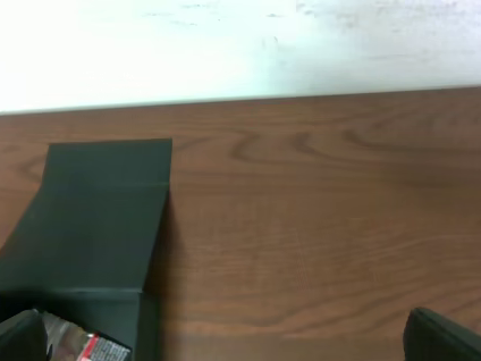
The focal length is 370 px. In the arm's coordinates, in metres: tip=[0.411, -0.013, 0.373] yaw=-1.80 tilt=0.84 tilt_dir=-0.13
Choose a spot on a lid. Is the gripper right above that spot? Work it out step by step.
Lid: at (81, 242)
Spot straight below the gripper: (256, 356)
Gap right in the image ≈ -0.218 m
Gap up in the image ≈ 0.132 m
Image right, in the arm's axes = (cos(yaw), sin(yaw)) = (cos(-1.80), sin(-1.80)) = (-0.227, -0.974)
Image up, in the arm's axes = (-sin(yaw), cos(yaw)) = (0.974, -0.227)
Move = gap right * image right + gap up * image up = -0.218 * (-0.227, -0.974) + 0.132 * (0.974, -0.227) = (0.178, 0.182) m
Goal = tip + move = (0.411, -0.013) + (0.178, 0.182) = (0.589, 0.169) m
Distance to move = sqrt(0.178^2 + 0.182^2) = 0.255 m
Lined up (within 0.02 m)? 0.255 >= 0.02, so no
